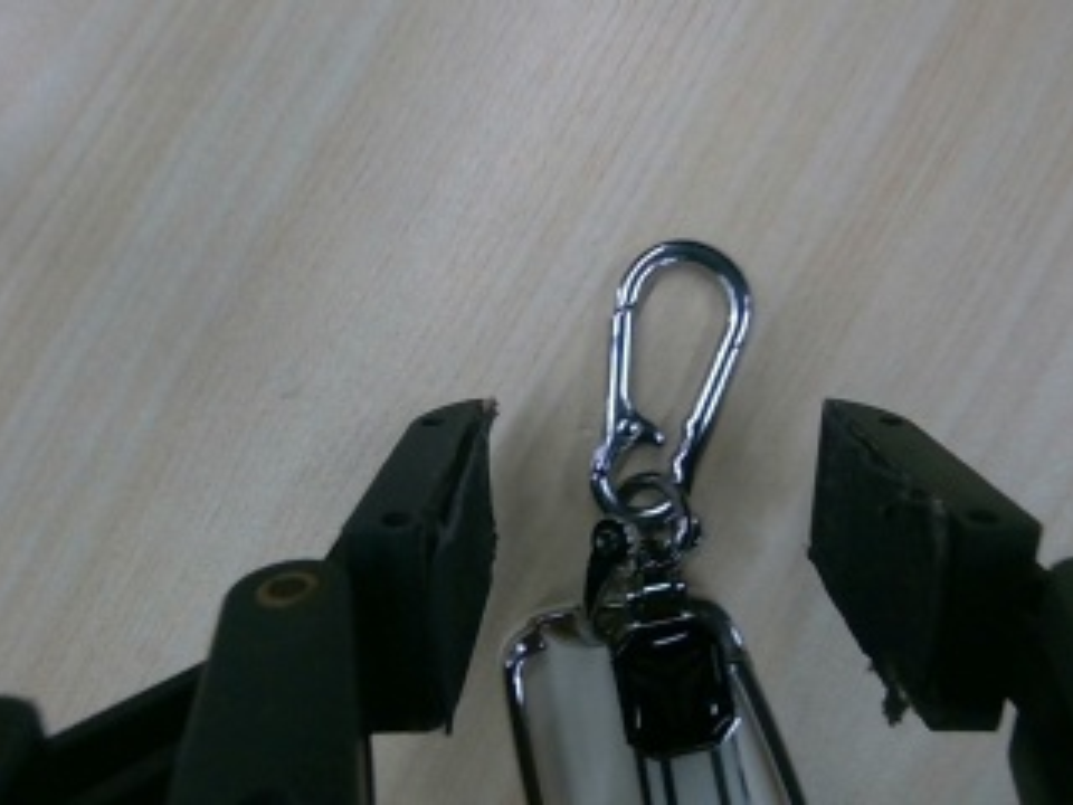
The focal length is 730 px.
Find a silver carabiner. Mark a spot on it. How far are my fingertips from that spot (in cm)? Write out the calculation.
Where the fingertips would meet: pixel (659, 451), depth ~ 11.4 cm
Silver carabiner: pixel (635, 431), depth ~ 12.0 cm
Forward = object depth - fingertip depth = 12.0 - 11.4 = 0.6 cm
Right of the fingertips ~ -0.3 cm
Down from the fingertips ~ -0.3 cm
Distance = sqrt(forward**2 + right**2 + down**2) = sqrt(0.6**2 + (-0.3)**2 + (-0.3)**2) = 0.7 cm
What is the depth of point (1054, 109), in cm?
12.3
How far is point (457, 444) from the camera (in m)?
0.086
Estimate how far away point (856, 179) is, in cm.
12.3
